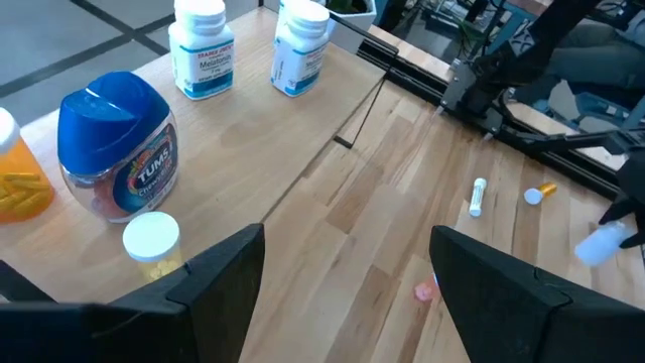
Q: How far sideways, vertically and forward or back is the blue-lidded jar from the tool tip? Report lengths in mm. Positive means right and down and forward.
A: [-124, -14, +75]
